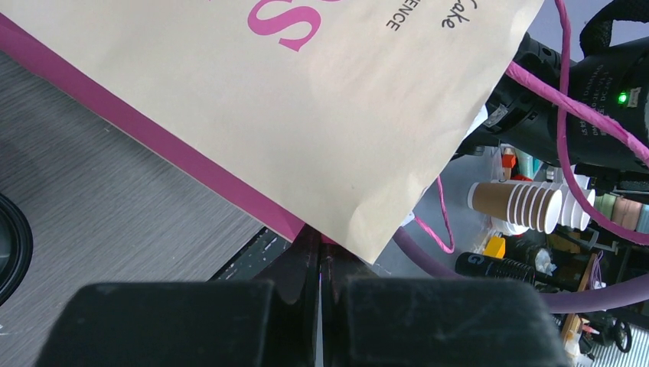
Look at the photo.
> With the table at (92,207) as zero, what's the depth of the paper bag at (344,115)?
approx. -6.8 inches
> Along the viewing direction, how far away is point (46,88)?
approx. 9.2 inches
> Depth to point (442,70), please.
approx. 3.7 inches
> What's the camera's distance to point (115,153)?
approx. 10.6 inches
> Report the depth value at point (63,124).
approx. 9.6 inches
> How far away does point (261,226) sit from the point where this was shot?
approx. 15.1 inches
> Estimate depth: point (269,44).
approx. 3.8 inches
